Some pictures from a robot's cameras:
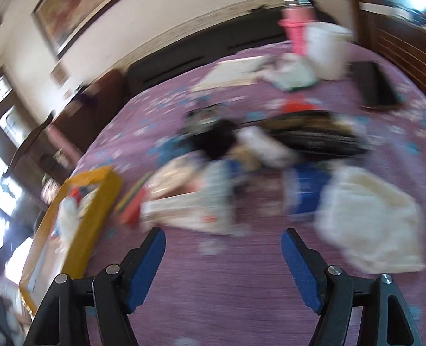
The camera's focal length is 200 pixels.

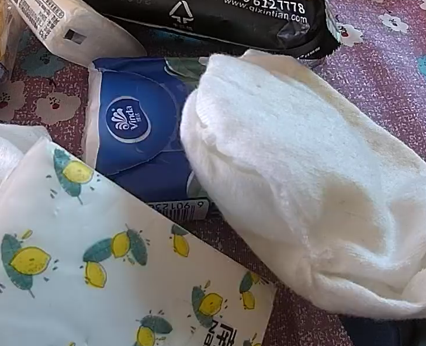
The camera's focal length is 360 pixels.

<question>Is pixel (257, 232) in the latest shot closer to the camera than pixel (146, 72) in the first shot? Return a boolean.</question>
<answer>True</answer>
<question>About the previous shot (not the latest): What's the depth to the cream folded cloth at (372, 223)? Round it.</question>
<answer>11 cm</answer>
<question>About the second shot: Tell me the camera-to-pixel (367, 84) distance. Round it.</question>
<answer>15 cm</answer>
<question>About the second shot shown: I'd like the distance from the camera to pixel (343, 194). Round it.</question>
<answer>7 cm</answer>
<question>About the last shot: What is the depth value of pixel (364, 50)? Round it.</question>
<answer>16 cm</answer>
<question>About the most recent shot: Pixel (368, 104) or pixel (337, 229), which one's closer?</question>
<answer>Pixel (337, 229)</answer>
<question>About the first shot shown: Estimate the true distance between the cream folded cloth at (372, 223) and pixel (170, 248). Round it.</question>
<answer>20 cm</answer>
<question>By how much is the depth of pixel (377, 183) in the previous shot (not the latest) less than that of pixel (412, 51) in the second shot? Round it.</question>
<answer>5 cm</answer>
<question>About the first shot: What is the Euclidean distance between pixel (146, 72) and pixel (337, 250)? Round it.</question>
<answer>182 cm</answer>
